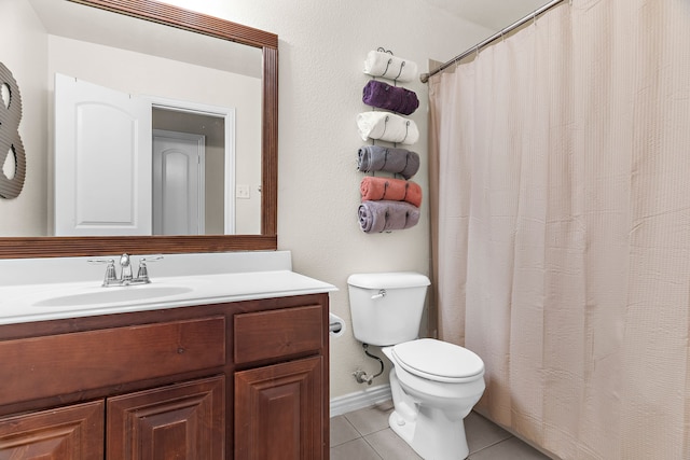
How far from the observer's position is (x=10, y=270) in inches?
44.9

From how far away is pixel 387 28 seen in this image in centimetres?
192

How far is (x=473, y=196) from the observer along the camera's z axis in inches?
68.3

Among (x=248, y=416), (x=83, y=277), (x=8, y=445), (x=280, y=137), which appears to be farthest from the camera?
(x=280, y=137)

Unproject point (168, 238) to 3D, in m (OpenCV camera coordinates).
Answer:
(-0.73, 0.04, 1.38)

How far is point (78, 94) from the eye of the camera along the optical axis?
125cm

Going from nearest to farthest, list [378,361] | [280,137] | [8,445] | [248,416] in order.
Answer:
[8,445]
[248,416]
[280,137]
[378,361]

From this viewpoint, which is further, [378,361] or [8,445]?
[378,361]

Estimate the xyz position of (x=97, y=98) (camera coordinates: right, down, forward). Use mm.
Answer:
(-954, -507, 1282)

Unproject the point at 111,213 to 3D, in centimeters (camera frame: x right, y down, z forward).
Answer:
(-92, -6, 131)

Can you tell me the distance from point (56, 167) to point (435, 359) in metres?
1.69

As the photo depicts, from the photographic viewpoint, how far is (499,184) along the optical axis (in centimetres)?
160

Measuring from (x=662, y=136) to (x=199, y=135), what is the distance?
5.59 feet

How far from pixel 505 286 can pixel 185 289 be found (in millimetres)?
1368

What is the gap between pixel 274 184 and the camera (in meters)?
1.59

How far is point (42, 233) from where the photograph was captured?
1.21 meters

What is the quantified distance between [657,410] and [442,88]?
1720 mm

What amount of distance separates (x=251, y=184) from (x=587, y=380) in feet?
5.23

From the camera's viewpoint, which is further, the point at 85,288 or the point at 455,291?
the point at 455,291

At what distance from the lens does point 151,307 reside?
2.93ft

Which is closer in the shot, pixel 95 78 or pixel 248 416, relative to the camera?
pixel 248 416

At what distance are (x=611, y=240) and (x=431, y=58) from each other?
148cm

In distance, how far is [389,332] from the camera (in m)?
1.74
